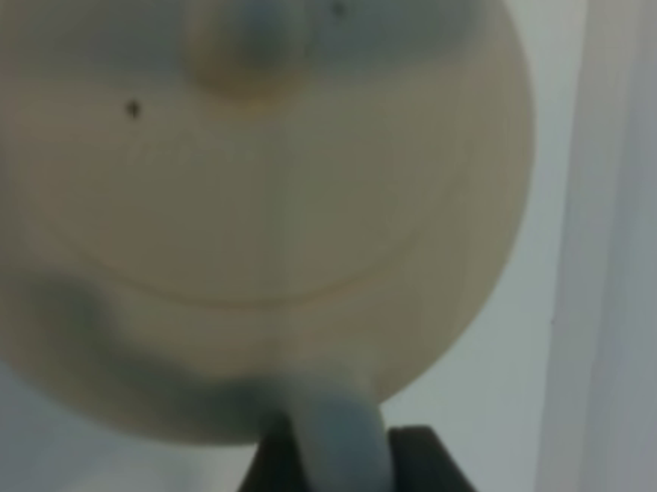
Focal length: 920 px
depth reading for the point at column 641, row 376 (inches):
16.8
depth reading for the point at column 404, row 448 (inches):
4.3
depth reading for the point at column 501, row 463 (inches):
15.5
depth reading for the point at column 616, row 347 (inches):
16.9
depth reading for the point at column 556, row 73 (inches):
14.1
